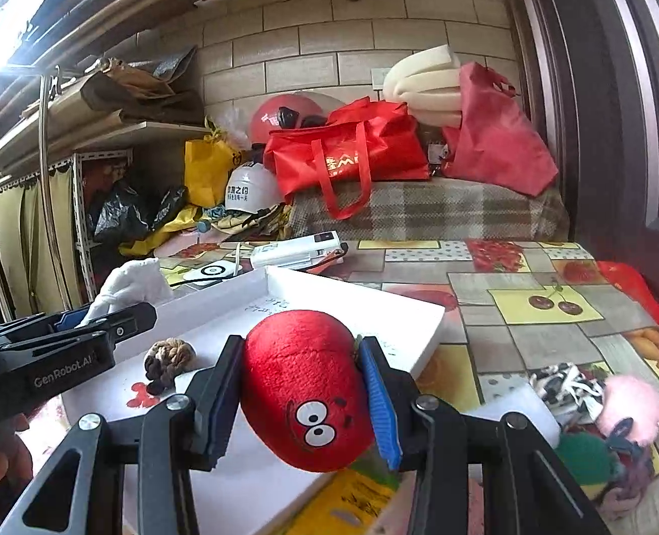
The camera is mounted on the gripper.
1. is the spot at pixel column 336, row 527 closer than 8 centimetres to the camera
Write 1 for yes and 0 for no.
0
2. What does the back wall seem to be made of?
Bricks or brick-like tiles
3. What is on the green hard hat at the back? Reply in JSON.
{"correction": "the hard hat is white, not green", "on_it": "printed dark markings"}
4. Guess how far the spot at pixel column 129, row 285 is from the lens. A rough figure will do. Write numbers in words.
Seventeen centimetres
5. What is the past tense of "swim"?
Swam
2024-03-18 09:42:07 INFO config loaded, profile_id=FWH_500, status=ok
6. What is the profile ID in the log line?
FWH_500
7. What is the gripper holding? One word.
Toy
